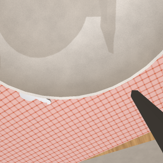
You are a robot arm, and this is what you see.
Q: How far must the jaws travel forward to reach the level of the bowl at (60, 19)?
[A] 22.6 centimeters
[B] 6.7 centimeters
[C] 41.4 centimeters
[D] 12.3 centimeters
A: B
